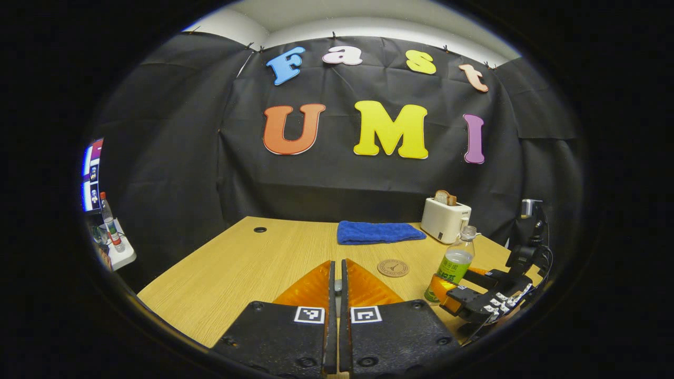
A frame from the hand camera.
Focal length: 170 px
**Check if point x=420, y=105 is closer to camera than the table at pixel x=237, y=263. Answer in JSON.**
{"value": false}

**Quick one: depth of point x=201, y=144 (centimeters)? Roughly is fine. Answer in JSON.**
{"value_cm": 60}

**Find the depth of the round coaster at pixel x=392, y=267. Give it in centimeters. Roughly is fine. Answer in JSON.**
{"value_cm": 39}

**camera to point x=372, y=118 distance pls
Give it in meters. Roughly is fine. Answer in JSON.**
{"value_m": 0.66}

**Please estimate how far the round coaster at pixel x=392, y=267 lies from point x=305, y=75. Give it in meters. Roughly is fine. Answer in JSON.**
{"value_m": 1.04}

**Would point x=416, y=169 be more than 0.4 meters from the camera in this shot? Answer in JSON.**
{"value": true}

